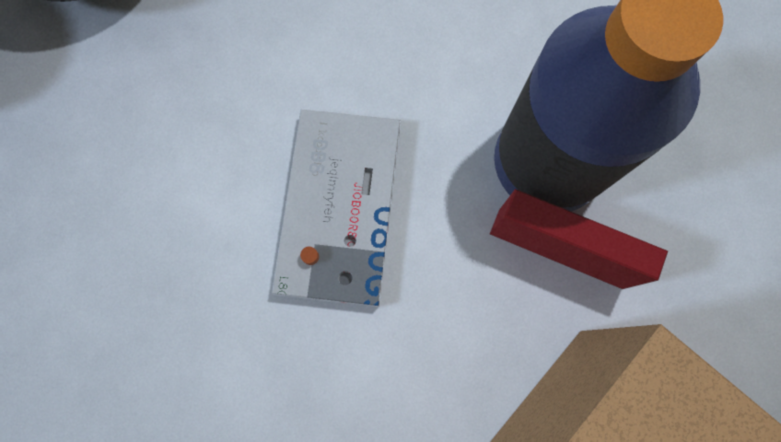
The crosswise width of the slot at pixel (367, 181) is 4 mm.
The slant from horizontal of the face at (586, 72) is 58 deg.
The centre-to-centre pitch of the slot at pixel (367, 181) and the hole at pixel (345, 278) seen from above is 50 mm.
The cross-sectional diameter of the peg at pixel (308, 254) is 8 mm.
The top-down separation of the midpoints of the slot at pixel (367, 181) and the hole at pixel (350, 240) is 31 mm.
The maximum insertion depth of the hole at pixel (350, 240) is 5 mm.
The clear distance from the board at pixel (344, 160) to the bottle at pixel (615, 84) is 51 mm.
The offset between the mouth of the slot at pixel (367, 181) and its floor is 5 mm.
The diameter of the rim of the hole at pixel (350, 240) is 6 mm.
